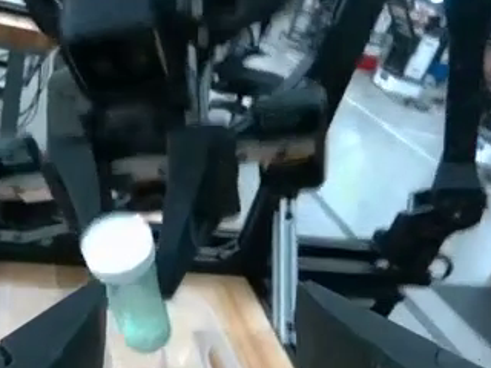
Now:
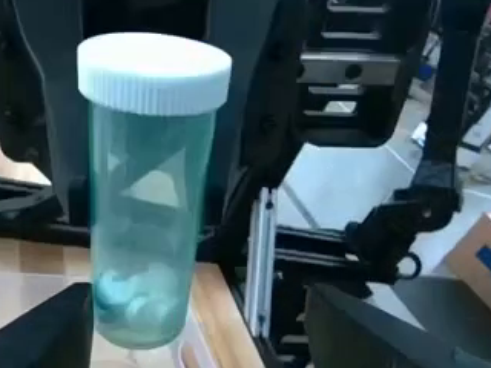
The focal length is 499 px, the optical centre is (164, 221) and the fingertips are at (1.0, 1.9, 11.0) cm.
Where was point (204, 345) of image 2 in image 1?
[232, 353]
